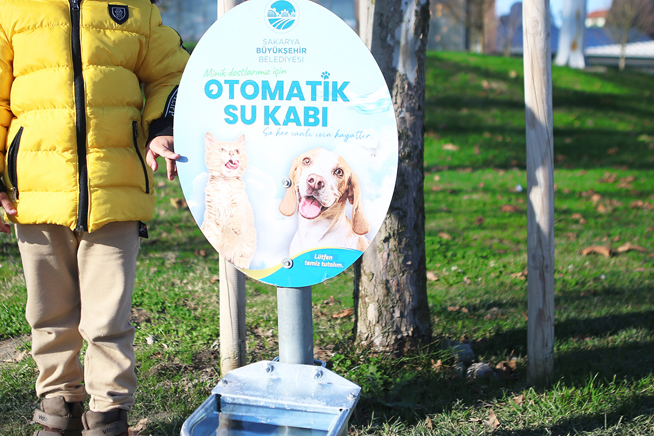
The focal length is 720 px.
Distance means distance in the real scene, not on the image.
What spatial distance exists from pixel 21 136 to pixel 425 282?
1.97 meters

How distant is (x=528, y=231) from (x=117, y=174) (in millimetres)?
1773

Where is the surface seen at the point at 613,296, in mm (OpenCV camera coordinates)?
(1842, 496, 4888)

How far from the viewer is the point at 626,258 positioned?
5808 mm

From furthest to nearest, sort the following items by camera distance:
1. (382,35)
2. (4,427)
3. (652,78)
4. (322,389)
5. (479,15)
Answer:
(479,15) > (652,78) > (382,35) > (4,427) > (322,389)

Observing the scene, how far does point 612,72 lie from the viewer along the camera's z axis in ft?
61.0

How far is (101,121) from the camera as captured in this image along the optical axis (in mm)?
2360

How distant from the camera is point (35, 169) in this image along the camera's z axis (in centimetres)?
234

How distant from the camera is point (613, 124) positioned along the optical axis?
1379 cm

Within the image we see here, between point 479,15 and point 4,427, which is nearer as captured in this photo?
point 4,427

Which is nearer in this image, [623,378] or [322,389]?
[322,389]

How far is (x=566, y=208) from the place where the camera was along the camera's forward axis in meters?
7.86

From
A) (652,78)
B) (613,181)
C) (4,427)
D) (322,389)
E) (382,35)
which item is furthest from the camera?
(652,78)

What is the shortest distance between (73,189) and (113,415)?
2.55 feet

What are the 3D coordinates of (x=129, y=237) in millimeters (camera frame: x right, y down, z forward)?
(-685, 69, 2450)

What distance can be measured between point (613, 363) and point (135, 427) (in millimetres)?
2321

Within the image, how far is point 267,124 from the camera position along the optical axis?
7.38ft

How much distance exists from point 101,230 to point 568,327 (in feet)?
9.48

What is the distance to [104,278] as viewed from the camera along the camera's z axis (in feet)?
7.93

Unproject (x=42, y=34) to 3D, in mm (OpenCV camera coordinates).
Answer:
(-953, -617, 2306)

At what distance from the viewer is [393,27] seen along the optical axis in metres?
3.26

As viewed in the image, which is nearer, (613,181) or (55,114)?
(55,114)

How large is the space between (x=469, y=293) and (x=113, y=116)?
3.03 metres
